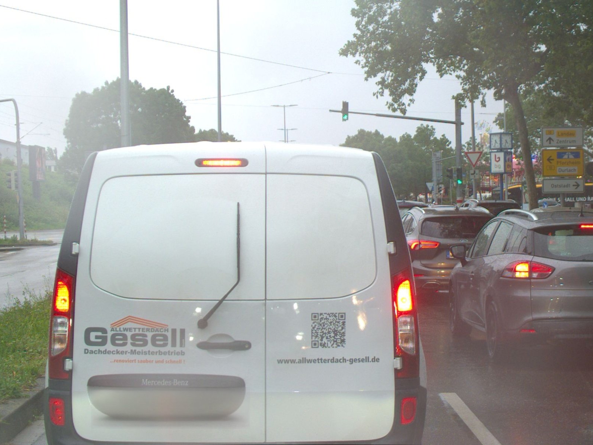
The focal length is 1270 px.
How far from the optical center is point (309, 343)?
216 inches

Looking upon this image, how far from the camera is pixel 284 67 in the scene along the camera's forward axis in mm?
5465

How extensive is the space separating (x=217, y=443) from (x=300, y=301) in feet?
2.29

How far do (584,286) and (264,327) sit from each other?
21.2 ft

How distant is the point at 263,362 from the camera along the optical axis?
216 inches

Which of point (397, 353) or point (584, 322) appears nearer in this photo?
point (397, 353)

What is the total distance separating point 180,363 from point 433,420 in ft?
3.69

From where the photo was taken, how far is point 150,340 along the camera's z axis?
5.47 meters

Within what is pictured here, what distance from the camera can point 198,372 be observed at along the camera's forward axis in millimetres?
5493

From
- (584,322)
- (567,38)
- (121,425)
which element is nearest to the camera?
(121,425)

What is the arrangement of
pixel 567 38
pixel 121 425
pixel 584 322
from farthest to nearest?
pixel 567 38
pixel 584 322
pixel 121 425

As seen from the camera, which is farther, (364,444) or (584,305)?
(584,305)

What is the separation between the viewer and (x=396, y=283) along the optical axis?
5545 mm

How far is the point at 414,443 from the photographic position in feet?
18.0

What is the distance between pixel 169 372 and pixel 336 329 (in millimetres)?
749

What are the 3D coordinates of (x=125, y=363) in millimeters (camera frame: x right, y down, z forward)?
(-740, 605, 5488)

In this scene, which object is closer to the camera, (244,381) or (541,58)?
(244,381)

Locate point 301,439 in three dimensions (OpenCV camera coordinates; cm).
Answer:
(2, 93, 546)

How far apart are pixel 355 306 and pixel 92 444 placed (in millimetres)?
1284

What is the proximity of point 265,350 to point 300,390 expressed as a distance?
226 millimetres

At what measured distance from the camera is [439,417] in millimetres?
5508

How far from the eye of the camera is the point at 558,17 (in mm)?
37778

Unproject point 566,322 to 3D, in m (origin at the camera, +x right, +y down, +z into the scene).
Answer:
(2.42, 0.88, 11.34)
